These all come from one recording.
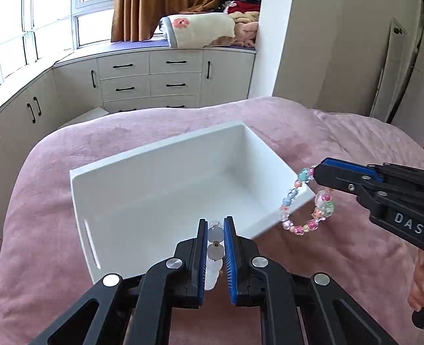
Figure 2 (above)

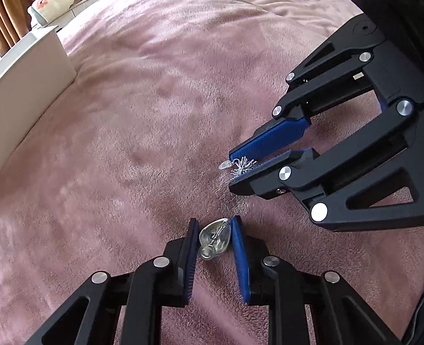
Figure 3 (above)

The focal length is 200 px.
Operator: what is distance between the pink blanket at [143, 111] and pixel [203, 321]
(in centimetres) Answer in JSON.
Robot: {"answer_cm": 17.3}
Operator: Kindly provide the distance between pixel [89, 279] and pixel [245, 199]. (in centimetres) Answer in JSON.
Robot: {"answer_cm": 10.0}
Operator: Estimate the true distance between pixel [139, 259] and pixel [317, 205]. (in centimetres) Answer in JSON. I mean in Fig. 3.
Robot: {"answer_cm": 11.1}
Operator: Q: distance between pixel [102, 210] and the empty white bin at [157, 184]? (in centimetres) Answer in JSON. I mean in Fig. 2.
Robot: {"answer_cm": 10.3}
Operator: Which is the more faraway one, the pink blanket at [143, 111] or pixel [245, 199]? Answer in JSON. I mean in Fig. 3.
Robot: {"answer": "pink blanket at [143, 111]"}
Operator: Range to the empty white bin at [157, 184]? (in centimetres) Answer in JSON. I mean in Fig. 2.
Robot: {"answer_cm": 32.4}
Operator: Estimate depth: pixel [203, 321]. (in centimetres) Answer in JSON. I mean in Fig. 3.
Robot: {"answer_cm": 10.1}
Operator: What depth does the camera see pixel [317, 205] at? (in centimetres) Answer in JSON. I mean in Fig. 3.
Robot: {"answer_cm": 6.9}
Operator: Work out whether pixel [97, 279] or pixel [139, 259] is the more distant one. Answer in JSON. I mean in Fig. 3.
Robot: {"answer": "pixel [139, 259]"}
